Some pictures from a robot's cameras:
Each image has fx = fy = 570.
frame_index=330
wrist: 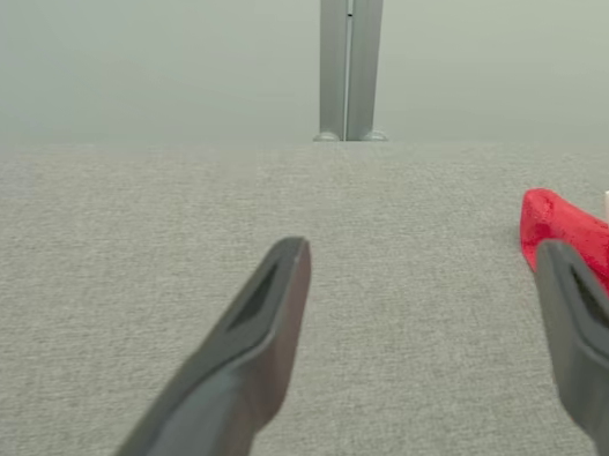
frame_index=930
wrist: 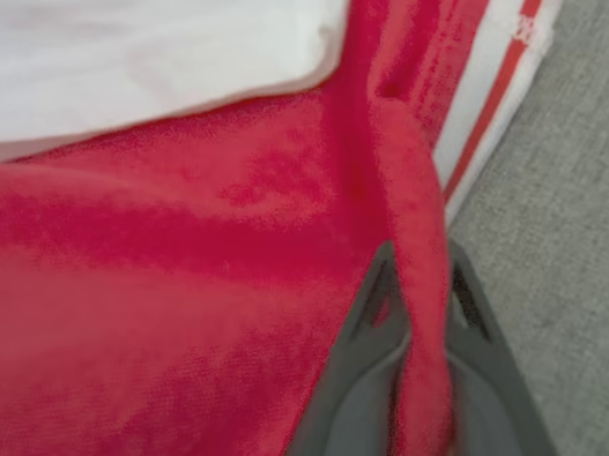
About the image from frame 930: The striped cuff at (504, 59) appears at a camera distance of 0.109 meters.
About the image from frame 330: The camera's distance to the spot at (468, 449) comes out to 0.208 meters.
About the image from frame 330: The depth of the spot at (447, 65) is 0.718 meters.
